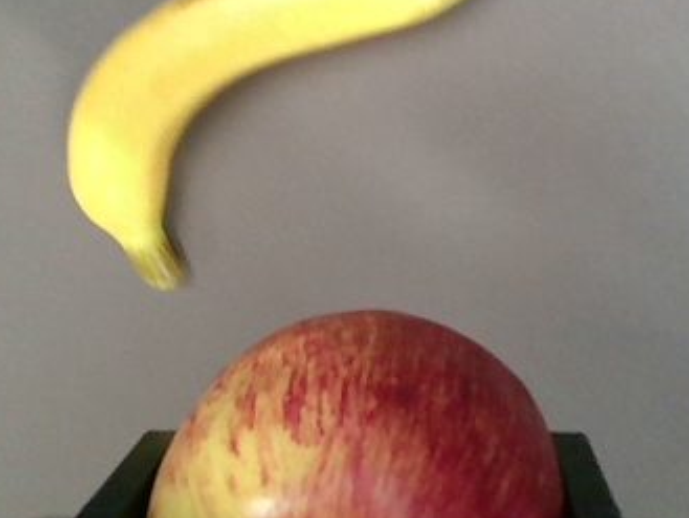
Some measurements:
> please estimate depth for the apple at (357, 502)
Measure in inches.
4.5 in
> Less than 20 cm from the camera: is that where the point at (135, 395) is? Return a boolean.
False
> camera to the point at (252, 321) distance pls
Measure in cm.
36.8 cm
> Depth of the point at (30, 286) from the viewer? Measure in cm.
38.1 cm
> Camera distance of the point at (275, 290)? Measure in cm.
36.1 cm
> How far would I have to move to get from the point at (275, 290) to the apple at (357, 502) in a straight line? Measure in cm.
25.0 cm
